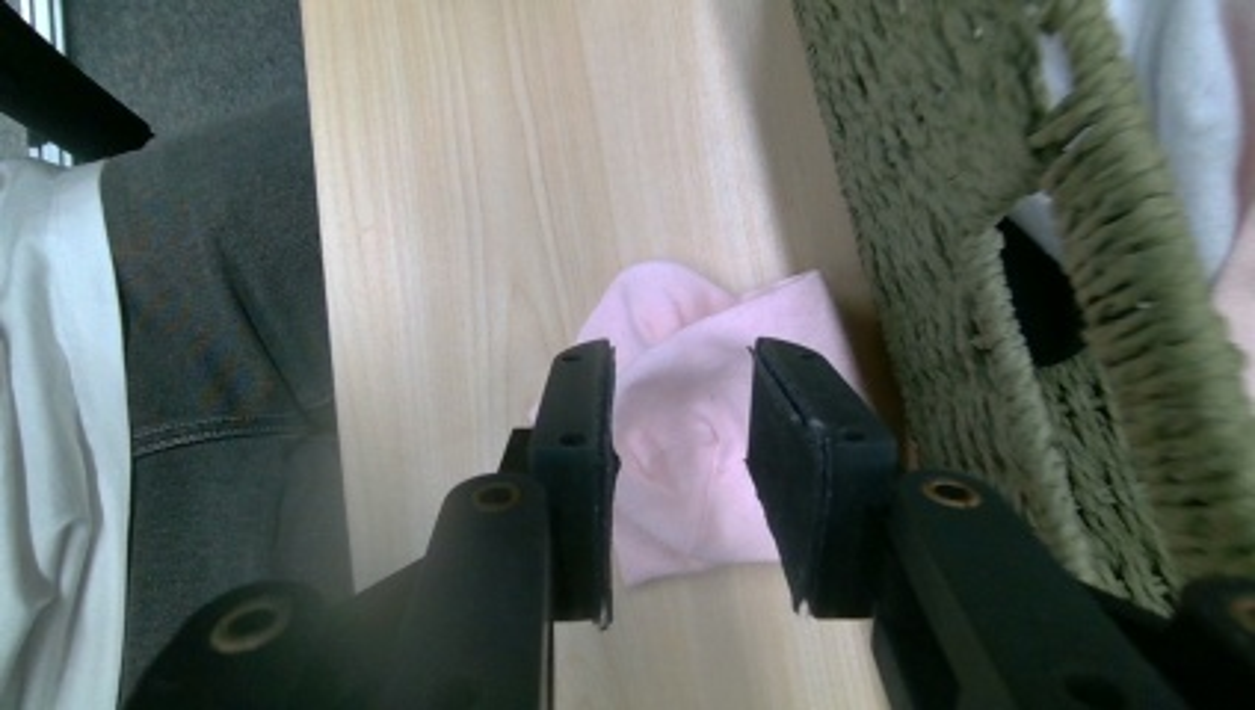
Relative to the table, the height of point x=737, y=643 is 0.0 in.
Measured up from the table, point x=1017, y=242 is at 0.8 in.
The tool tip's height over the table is 3.7 in.
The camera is 8.1 in above the table.
